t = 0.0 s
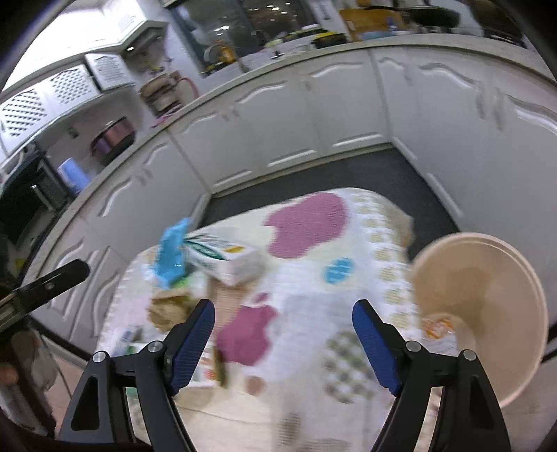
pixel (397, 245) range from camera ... 23 cm.
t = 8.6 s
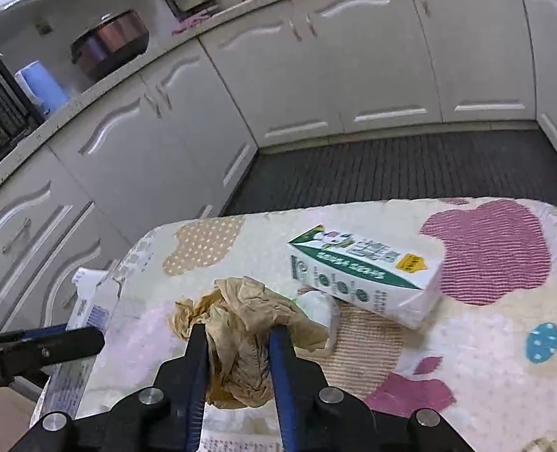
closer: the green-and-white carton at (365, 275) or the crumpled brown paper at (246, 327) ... The crumpled brown paper.
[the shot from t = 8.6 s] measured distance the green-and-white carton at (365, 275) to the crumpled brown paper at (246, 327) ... 13 cm.
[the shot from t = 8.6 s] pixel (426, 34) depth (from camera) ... 97 cm.
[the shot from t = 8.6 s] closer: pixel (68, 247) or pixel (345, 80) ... Pixel (68, 247).
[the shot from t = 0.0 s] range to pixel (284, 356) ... 19 cm.
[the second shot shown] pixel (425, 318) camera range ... 22 cm.
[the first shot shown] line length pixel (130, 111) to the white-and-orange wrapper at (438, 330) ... 234 cm.
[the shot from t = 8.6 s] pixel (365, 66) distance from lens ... 116 cm.
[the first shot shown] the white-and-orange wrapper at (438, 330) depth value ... 34 cm.
